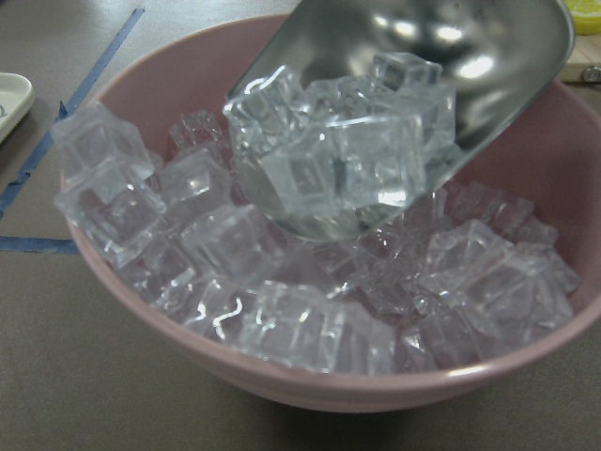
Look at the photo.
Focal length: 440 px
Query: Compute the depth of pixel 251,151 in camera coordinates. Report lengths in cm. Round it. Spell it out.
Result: fourteen centimetres
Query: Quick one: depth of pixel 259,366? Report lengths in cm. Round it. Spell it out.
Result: ten centimetres
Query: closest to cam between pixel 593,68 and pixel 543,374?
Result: pixel 543,374
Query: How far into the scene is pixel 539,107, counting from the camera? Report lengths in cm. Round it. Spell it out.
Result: twenty centimetres
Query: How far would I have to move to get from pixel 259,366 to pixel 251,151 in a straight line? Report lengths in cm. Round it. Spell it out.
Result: seven centimetres
